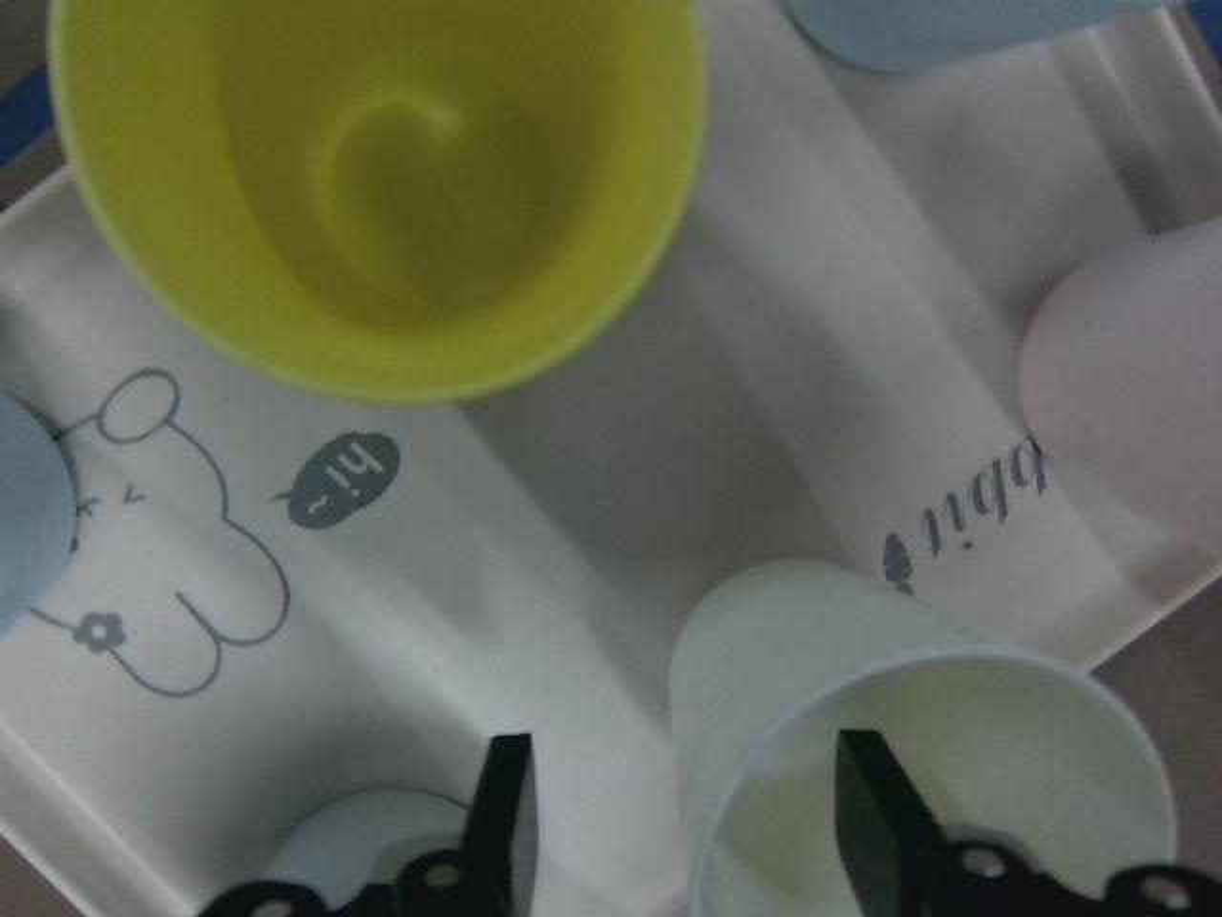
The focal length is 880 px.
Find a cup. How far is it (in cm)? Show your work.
Pixel: (799, 650)
Edges: (676, 751), (1127, 712)
Size in pixels = √((1127 − 676)² + (751 − 712)²) = 453 px
Actual size ≈ 8.1 cm
Depth = focal length × actual size / size in pixels = 880 × 8.1 / 453 = 15.7 cm
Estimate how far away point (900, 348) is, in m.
0.20
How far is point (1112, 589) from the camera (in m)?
0.22
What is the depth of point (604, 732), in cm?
21.1
